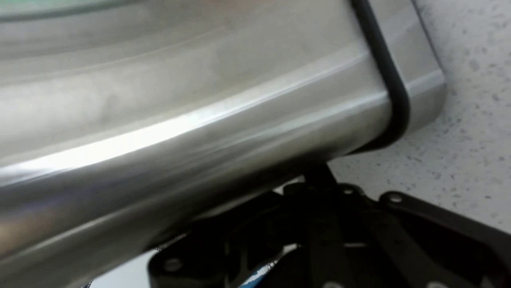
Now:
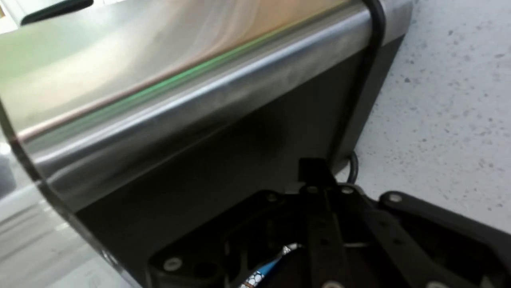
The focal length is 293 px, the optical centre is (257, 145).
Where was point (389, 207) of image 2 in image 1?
on the gripper
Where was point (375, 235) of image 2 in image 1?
on the gripper
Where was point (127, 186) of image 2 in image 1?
moved
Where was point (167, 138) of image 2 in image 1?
moved
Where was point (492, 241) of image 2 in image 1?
on the gripper
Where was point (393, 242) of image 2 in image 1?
on the gripper
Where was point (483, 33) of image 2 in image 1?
out of view
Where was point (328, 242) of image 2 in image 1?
on the gripper
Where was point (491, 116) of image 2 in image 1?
out of view
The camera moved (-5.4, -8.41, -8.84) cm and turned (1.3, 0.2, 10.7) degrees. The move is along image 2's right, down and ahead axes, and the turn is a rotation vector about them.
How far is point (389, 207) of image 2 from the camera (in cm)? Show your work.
In image 1: it moves with the camera, so can't triangulate
Depth by eye ≈ 11.5 cm
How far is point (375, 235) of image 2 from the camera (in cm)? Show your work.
In image 1: it moves with the camera, so can't triangulate
Depth by eye ≈ 9.0 cm
